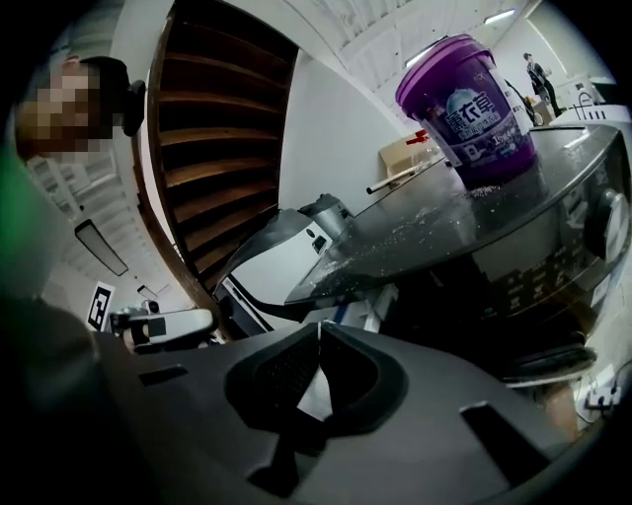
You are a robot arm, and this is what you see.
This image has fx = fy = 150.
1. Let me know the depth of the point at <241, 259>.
54.7cm.
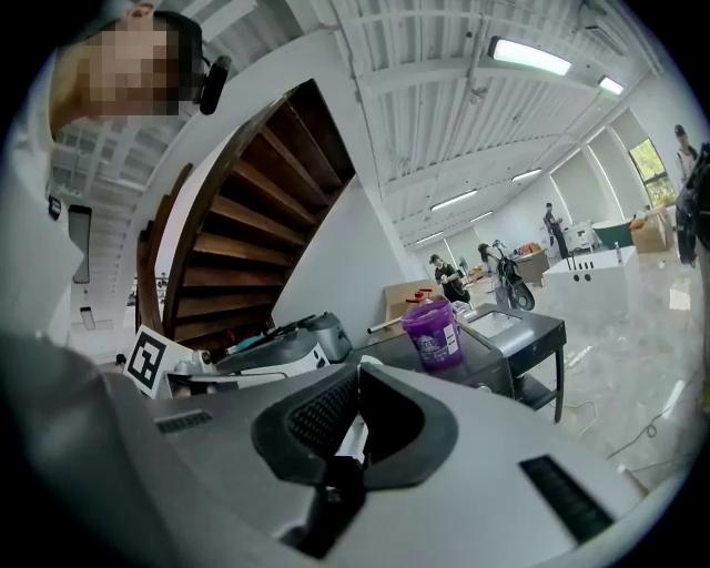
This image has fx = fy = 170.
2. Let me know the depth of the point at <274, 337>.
80.8cm.
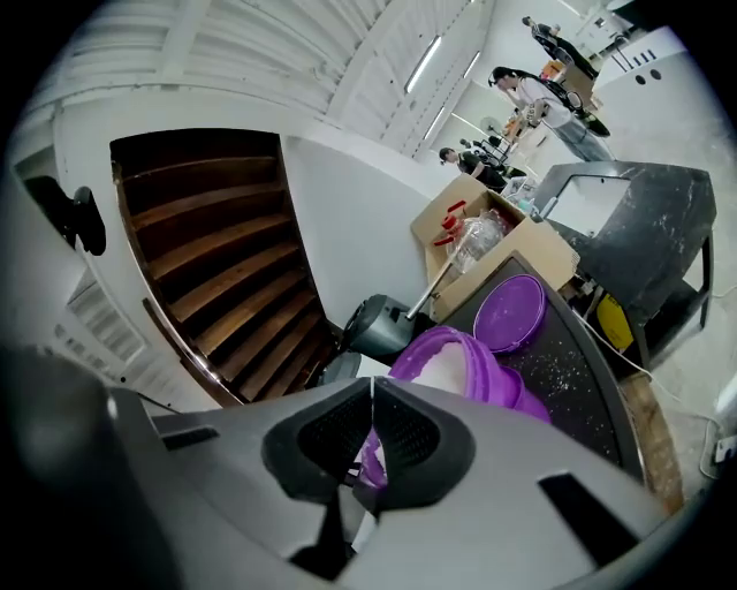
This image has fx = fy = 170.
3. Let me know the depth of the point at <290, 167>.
127.3cm.
